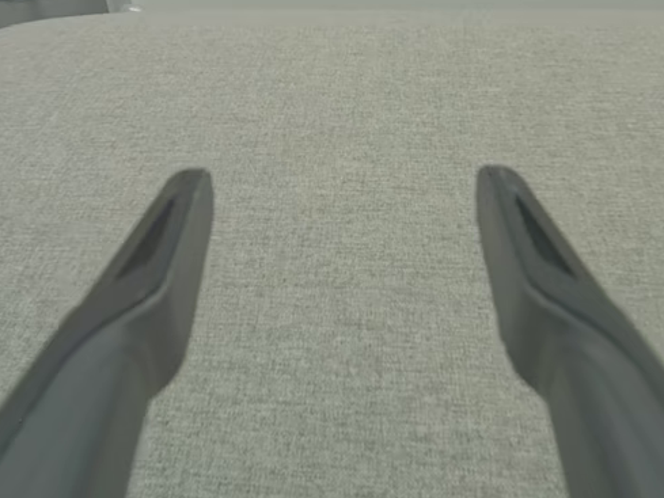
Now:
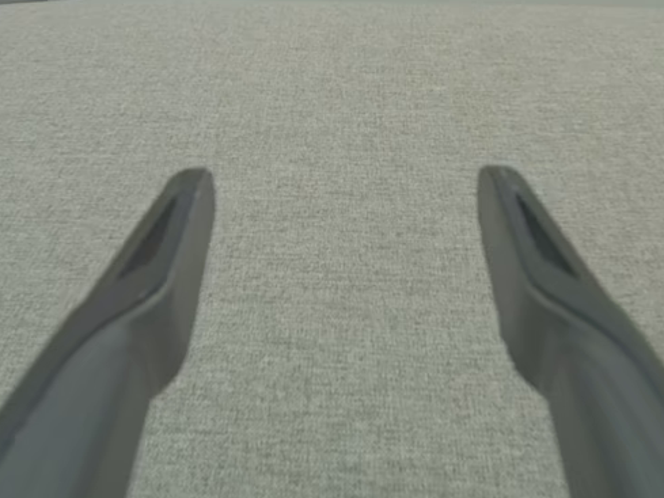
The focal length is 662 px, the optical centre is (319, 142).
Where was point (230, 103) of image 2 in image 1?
[294, 105]
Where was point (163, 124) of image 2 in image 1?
[232, 125]
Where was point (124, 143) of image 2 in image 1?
[197, 142]
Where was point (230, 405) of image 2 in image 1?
[306, 378]
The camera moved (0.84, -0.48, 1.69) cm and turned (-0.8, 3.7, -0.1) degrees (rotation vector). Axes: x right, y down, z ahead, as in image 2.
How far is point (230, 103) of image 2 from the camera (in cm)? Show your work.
Match in image 1: (294, 105)
Lens distortion: small
Corrected for the turn = (294, 105) rotated by (0.8, -3.7, 0.1) degrees = (251, 95)
Disparity in x = 251 - 230 = 21 px
Pixels from centre = 251 - 319 = -68 px
Depth = (focal length × move right - pixels from centre × move ahead) / disparity = (662 × 0.84 - (-68) × 1.69) / 21 = (556.08 - (-114.92)) / 21 = 671 / 21 = 32.0 cm
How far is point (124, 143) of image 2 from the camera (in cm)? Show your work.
Match in image 1: (197, 142)
Lens distortion: small
Corrected for the turn = (197, 142) rotated by (0.8, -3.7, 0.1) degrees = (152, 132)
Disparity in x = 152 - 124 = 28 px
Pixels from centre = 152 - 319 = -167 px
Depth = (focal length × move right - pixels from centre × move ahead) / disparity = (662 × 0.84 - (-167) × 1.69) / 28 = (556.08 - (-282.23)) / 28 = 838.31 / 28 = 29.9 cm
